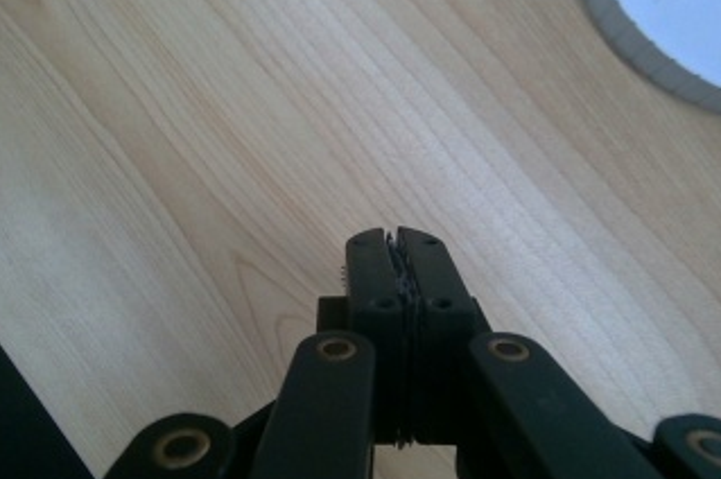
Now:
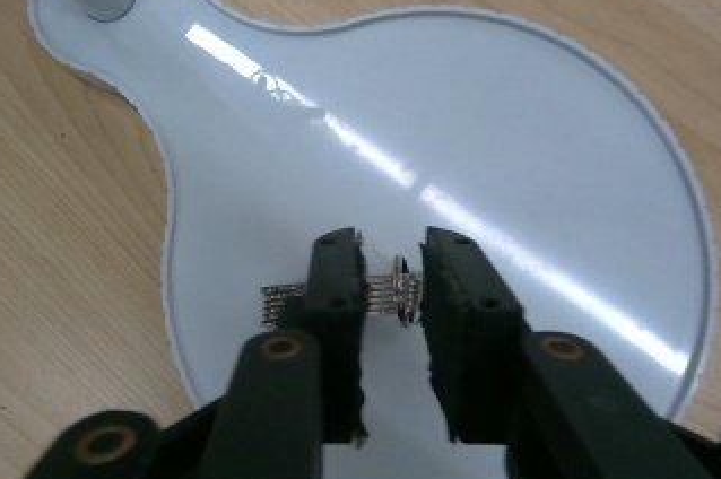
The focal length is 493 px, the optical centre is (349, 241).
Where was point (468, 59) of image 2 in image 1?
out of view
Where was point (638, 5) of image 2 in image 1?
out of view
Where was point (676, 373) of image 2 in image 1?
out of view
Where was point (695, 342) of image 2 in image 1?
out of view
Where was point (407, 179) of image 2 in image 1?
out of view
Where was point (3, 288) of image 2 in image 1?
out of view
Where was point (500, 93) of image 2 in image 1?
out of view
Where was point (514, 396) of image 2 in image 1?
on the gripper
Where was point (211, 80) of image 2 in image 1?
out of view
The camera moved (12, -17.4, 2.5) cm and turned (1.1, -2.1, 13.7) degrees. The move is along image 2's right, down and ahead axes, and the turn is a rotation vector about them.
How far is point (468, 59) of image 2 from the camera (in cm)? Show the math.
In image 1: out of view, so can't triangulate
Depth: about 15.8 cm
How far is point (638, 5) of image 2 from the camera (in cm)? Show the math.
In image 1: out of view, so can't triangulate
Depth: about 16.3 cm
